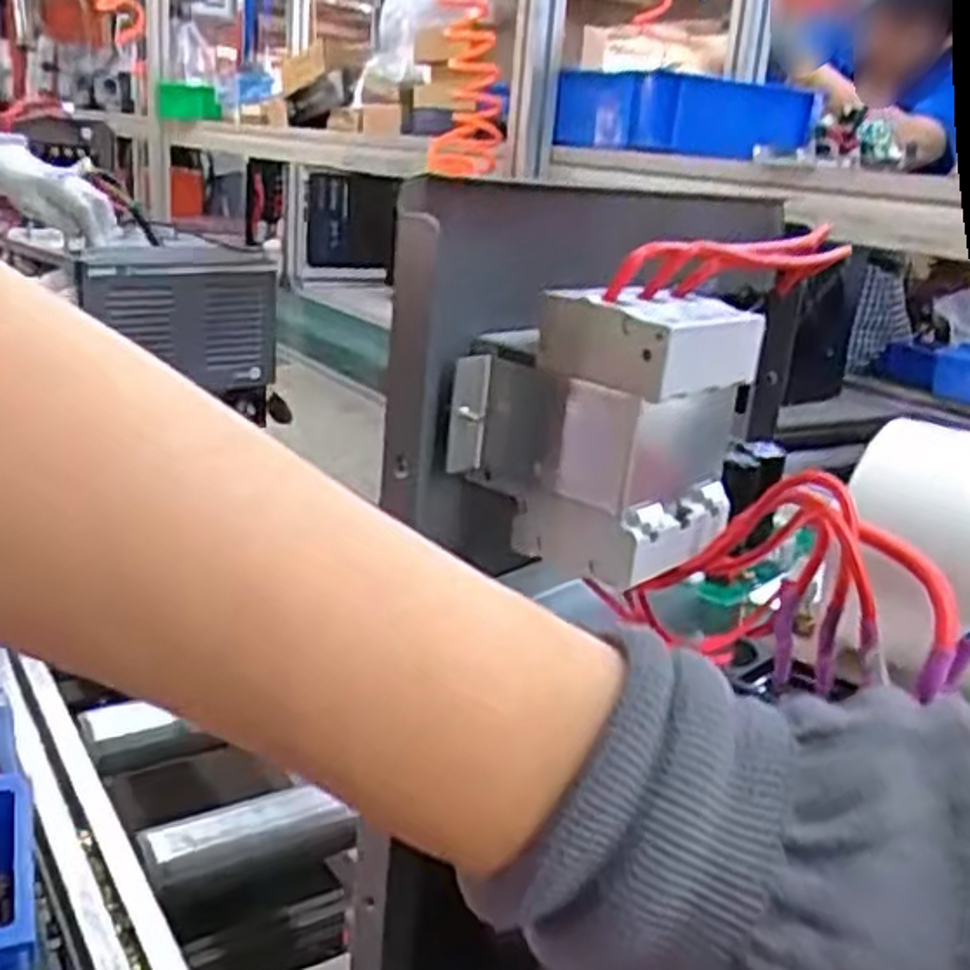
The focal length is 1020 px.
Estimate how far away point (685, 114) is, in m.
1.164
